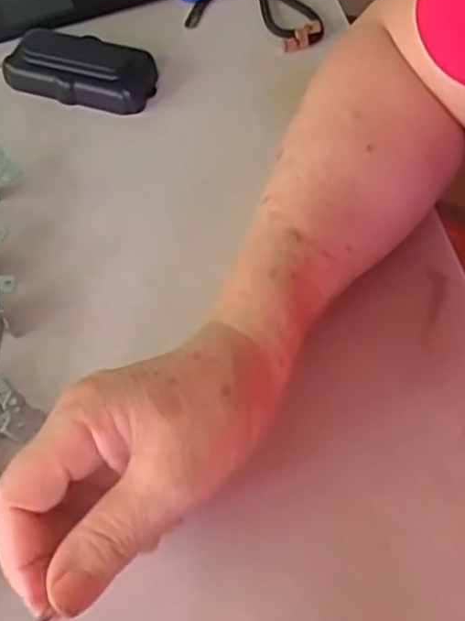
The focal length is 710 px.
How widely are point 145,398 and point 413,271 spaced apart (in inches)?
7.52

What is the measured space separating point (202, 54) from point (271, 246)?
0.232 m

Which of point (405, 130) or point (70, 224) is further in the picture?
point (70, 224)

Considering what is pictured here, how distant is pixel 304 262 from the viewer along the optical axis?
1.110 ft

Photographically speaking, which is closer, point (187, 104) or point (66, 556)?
point (66, 556)

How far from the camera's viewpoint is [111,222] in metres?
0.434

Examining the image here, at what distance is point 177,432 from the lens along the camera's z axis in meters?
0.280

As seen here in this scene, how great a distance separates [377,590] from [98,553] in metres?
0.137

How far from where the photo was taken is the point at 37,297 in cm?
40.6

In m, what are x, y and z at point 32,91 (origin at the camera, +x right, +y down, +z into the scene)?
(-0.143, -0.157, 0.483)

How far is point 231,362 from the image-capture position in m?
0.300

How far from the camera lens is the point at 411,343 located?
0.387 metres

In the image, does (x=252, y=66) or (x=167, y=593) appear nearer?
(x=167, y=593)

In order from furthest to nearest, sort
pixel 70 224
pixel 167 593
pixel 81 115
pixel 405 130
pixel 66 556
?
1. pixel 81 115
2. pixel 70 224
3. pixel 405 130
4. pixel 167 593
5. pixel 66 556

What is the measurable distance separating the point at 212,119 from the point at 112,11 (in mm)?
135

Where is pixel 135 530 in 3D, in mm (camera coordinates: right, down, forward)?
(-37, 83, 273)

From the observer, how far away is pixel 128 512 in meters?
0.273

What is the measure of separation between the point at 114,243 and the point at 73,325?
5.9 cm

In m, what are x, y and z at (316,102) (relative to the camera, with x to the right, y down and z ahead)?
(0.045, -0.114, 0.386)

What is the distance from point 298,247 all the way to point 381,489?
123 mm

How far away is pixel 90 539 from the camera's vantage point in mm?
272

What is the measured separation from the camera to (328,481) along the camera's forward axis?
35.9 cm

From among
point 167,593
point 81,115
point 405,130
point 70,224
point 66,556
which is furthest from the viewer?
point 81,115
